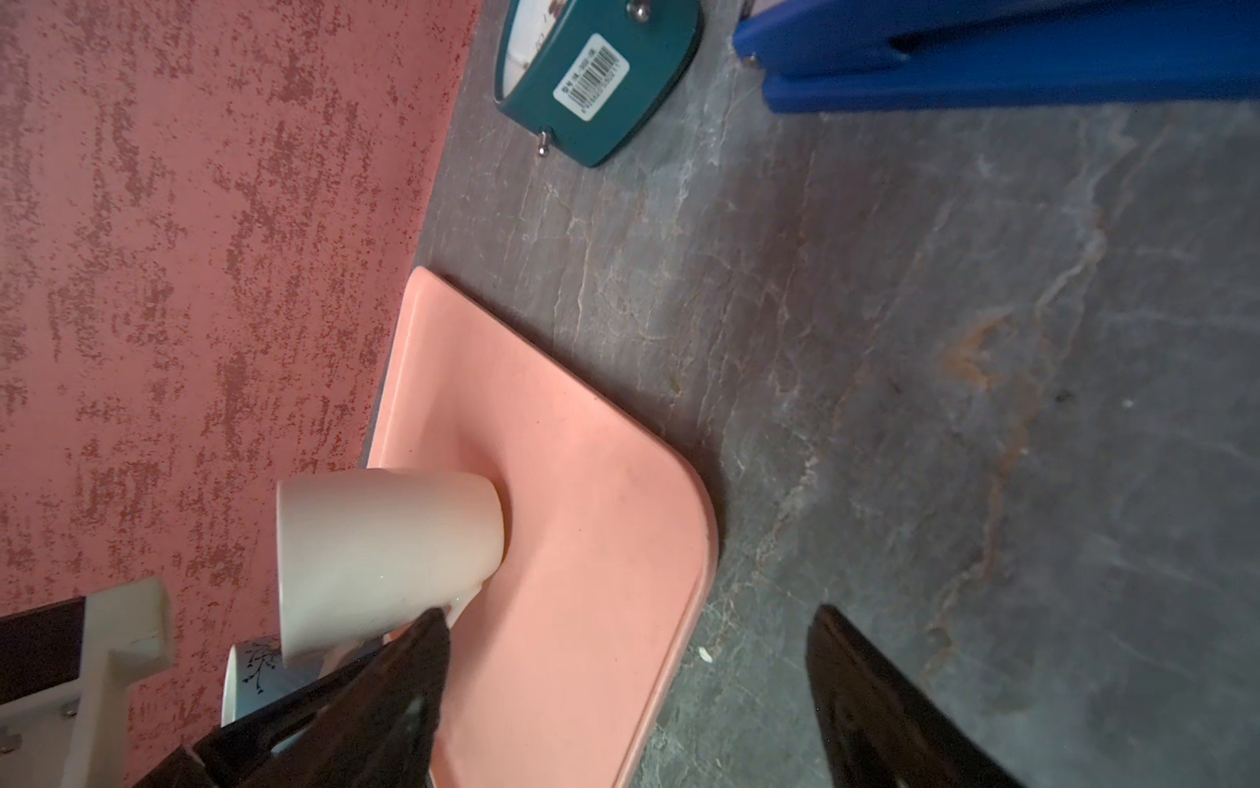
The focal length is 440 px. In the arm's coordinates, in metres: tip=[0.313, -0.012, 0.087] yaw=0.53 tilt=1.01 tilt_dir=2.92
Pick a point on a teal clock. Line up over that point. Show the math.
Teal clock: pixel (592, 58)
Where the gripper would land: (794, 572)
Error right in the image ≈ -0.050 m
Error up in the image ≈ 0.184 m
Image right, in the arm's axes = (cos(yaw), sin(yaw)) = (cos(0.53), sin(0.53)) = (0.863, 0.506)
Image up, in the arm's axes = (-sin(yaw), cos(yaw)) = (-0.506, 0.863)
Move = error right × image right + error up × image up = -0.050 × (0.863, 0.506) + 0.184 × (-0.506, 0.863) = (-0.136, 0.133) m
New position = tip + move = (0.313, -0.012) + (-0.136, 0.133) = (0.177, 0.121) m
Distance to move = √((-0.136)² + 0.133²) = 0.190 m
Lined up already (within 0.02 m)? 0.190 ≥ 0.02, so no
